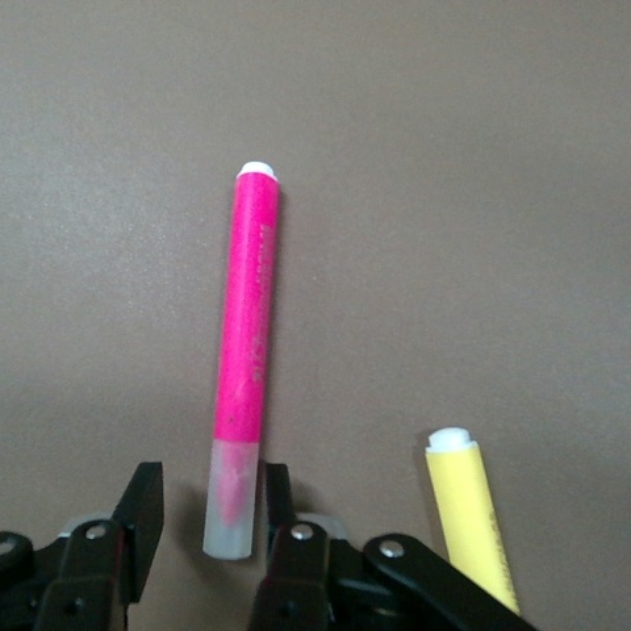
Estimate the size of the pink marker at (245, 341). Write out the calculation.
True size ≈ 13.1 cm
Endpoints: (227, 559), (260, 162)
Size in the image = √((260 - 227)² + (559 - 162)²) = 398 px
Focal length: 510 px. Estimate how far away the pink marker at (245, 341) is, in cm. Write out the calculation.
Depth = focal length · true size / size in the image = 510 · 13.1 / 398 = 16.8 cm
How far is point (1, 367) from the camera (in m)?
0.192
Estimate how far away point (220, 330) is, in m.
0.181
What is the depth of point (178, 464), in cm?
17.3
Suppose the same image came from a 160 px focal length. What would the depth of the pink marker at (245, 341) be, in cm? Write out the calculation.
Depth = focal length · true size / size in the image = 160 · 13.1 / 398 = 5.3 cm
